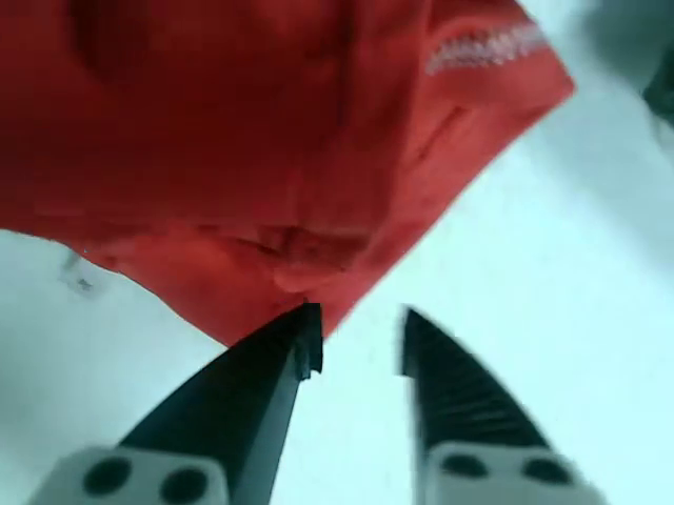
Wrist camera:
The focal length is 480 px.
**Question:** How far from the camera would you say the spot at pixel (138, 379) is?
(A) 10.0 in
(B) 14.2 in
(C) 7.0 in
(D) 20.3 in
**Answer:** C

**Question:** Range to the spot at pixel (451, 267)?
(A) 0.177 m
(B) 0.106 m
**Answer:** A

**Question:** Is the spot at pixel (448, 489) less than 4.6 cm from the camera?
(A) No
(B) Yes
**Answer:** A

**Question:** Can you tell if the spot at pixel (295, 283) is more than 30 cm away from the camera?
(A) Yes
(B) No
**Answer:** B

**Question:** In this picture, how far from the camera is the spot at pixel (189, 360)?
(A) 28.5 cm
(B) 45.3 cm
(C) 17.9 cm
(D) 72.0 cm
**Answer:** C

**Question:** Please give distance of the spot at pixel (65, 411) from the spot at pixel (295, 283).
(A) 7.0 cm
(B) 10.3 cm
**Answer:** B

